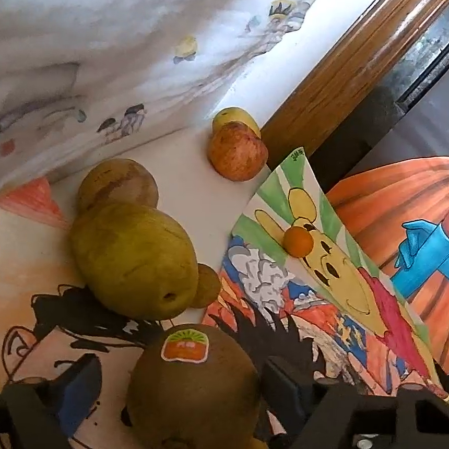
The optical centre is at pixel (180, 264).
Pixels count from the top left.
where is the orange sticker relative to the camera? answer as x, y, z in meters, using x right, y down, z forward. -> (0.002, 0.029, 0.140)
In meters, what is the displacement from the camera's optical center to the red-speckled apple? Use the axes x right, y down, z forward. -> (0.059, -0.124, 0.384)
